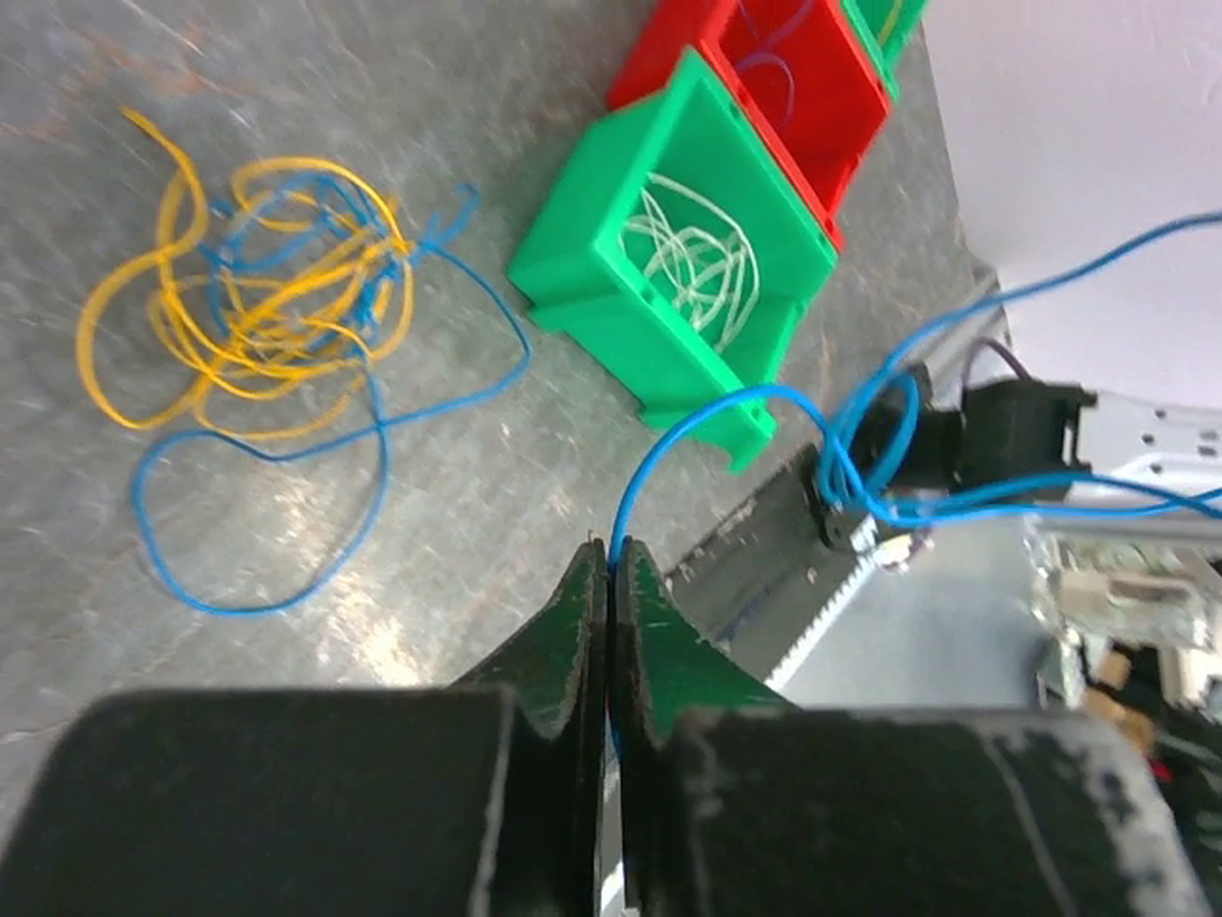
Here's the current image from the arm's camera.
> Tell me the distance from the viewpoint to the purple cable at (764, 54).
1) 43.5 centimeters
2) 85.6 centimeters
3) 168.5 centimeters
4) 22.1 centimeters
1
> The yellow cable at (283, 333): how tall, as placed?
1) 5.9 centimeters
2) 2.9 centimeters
1
